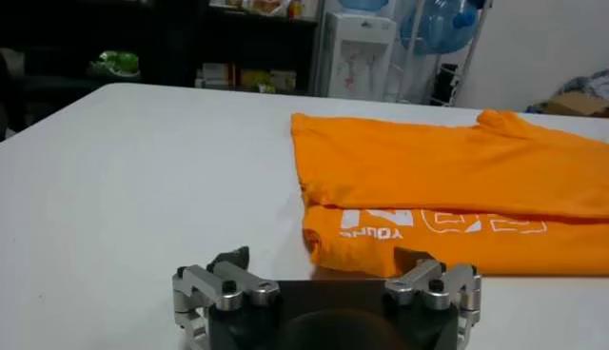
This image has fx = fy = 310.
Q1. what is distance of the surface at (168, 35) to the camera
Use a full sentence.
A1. From where the picture was taken, the surface at (168, 35) is about 1153 millimeters away.

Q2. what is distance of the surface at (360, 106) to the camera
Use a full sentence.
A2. From where the picture was taken, the surface at (360, 106) is about 552 millimeters away.

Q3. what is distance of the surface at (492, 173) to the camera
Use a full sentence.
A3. From where the picture was taken, the surface at (492, 173) is about 367 millimeters away.

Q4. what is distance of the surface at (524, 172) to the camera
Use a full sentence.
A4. From where the picture was taken, the surface at (524, 172) is about 378 millimeters away.

